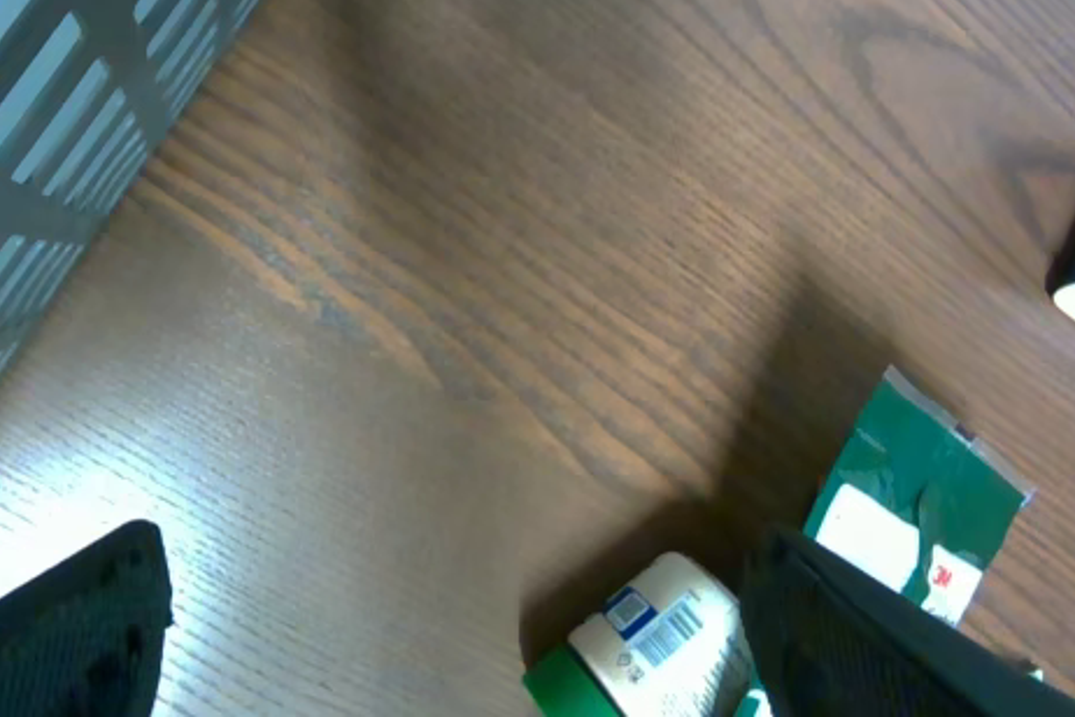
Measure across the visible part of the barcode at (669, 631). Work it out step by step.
Real size ≈ 2.3 cm
Edges: (643, 655), (690, 613)
Size in pixels = √((690 − 643)² + (655 − 613)²) = 63 px
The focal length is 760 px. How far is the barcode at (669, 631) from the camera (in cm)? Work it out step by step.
Depth = focal length × real size ÷ size in pixels = 760 × 2.3 ÷ 63 = 27.7 cm
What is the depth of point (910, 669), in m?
0.063
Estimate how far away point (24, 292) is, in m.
0.201
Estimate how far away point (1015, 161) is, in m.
0.389
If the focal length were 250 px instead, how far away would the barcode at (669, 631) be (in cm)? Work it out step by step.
Depth = focal length × real size ÷ size in pixels = 250 × 2.3 ÷ 63 = 9.1 cm
